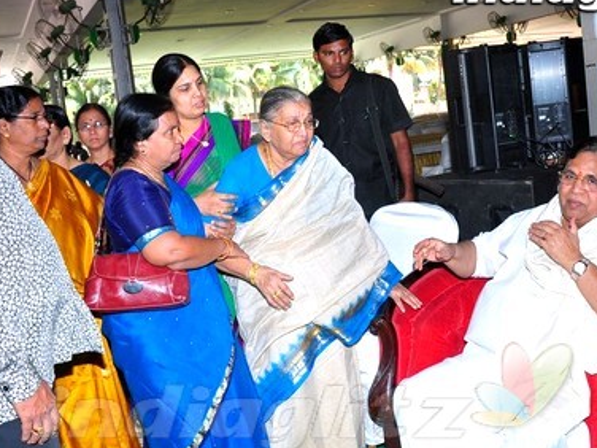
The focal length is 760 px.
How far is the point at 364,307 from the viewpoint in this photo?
2.70 metres

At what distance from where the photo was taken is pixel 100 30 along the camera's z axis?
821 centimetres

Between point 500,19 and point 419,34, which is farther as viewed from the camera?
point 419,34

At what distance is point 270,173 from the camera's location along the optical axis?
2712 millimetres

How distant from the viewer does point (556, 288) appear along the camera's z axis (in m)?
2.22

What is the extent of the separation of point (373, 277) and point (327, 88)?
1561 millimetres

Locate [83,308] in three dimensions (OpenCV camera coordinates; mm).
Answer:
(-514, 204, 1830)

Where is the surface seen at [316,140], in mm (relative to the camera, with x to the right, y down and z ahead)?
(67, -302, 2769)

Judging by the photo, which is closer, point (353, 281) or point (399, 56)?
point (353, 281)

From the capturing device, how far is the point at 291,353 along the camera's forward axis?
8.71ft

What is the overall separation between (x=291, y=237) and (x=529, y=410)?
1.00 meters

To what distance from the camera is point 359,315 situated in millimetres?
2685

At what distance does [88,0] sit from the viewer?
27.4 feet

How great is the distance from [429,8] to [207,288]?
45.6ft

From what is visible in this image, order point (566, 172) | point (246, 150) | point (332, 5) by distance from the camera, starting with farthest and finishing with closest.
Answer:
point (332, 5)
point (246, 150)
point (566, 172)

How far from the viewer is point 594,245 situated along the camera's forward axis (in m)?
2.23

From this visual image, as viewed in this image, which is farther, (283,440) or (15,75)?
(15,75)

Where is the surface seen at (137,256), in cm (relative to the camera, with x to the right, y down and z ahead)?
(-48, 10, 230)

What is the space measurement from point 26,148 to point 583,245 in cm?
192

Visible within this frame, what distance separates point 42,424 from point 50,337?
19cm

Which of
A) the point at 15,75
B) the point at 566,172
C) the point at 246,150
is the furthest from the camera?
the point at 15,75

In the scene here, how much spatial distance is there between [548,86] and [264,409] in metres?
3.13

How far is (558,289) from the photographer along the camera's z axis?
2.22 m
